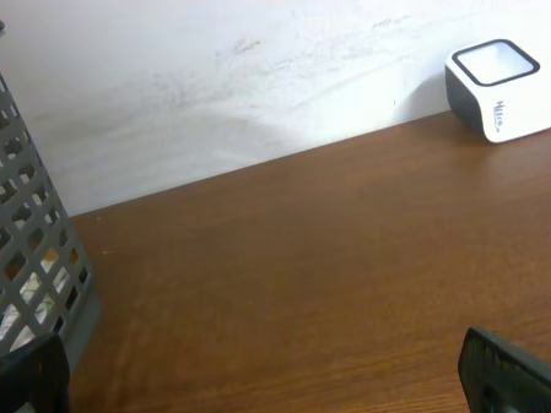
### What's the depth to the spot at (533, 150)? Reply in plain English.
Measured from the camera, the spot at (533, 150) is 44.9cm away.

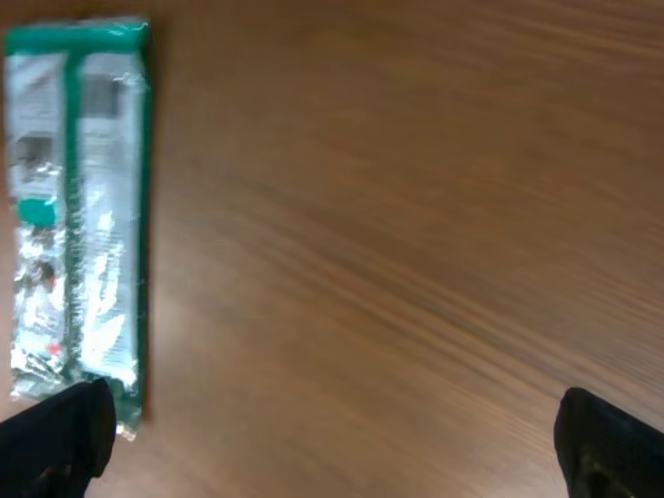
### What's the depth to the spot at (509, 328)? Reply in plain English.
Measured from the camera, the spot at (509, 328) is 25.1cm away.

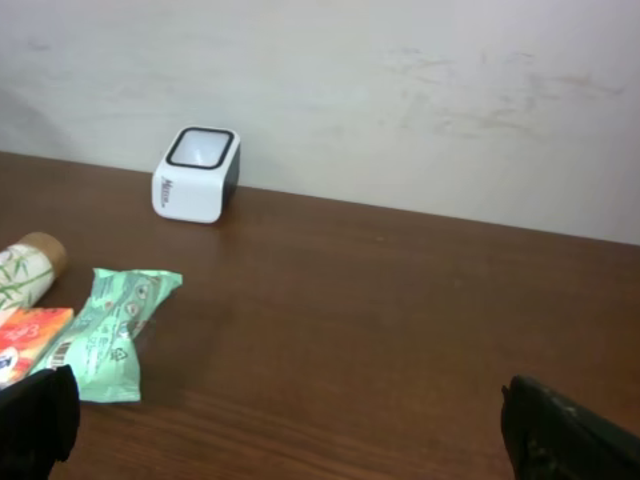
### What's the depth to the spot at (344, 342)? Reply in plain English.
Measured from the camera, the spot at (344, 342) is 37.4cm away.

